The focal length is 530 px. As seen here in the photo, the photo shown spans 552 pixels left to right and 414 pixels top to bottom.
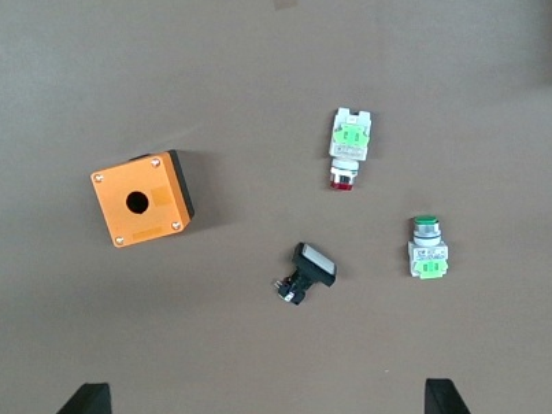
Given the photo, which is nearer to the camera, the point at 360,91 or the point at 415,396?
the point at 360,91

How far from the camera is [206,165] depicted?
57.0 centimetres

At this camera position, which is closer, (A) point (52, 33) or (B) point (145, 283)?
(A) point (52, 33)

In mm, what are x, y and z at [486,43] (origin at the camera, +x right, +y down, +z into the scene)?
(218, -169, 532)

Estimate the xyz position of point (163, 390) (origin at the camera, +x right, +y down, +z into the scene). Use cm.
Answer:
(-13.0, 21.2, 62.9)

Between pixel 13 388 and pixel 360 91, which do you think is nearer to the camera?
pixel 360 91

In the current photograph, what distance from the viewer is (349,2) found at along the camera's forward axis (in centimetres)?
52.8

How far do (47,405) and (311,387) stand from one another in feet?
1.015

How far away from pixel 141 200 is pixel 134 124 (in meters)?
0.092

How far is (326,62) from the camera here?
54.2 centimetres

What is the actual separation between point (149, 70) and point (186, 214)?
154 mm

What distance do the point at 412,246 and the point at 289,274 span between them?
0.455ft

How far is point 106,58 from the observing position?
54.9 centimetres

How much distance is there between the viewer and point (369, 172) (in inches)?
22.26

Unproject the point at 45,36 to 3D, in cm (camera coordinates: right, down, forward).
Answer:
(-23.4, -17.4, 54.7)

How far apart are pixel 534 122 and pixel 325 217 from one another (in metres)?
0.246

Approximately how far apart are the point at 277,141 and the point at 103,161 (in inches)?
7.32

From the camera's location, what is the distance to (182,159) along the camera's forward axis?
570mm

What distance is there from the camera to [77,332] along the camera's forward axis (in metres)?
0.617

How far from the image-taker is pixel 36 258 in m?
0.599

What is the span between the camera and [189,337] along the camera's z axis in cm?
61.4
